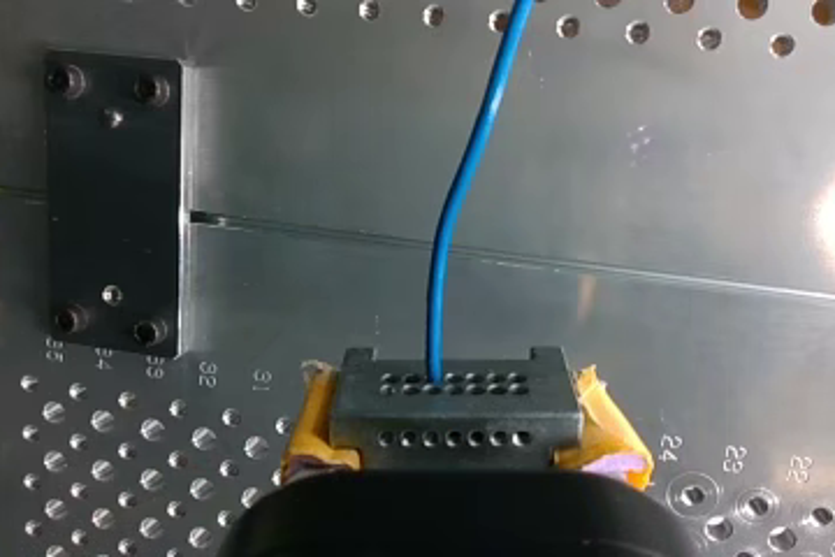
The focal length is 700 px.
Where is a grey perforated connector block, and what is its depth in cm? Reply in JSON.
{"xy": [490, 421], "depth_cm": 11.0}
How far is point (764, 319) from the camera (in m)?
0.21
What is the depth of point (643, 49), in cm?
20.4
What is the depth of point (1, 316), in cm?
25.7
